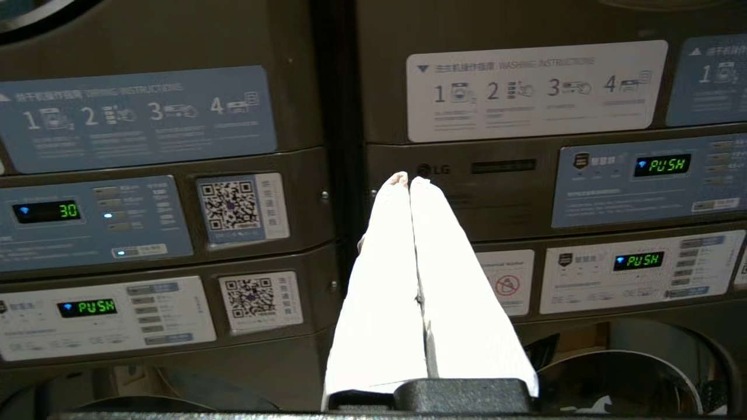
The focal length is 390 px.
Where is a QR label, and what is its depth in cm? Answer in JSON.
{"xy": [260, 295], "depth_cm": 51.7}
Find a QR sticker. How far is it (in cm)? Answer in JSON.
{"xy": [229, 197], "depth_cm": 46.1}
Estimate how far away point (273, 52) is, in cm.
41.1
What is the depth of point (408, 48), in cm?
40.8
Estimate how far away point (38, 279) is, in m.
0.483
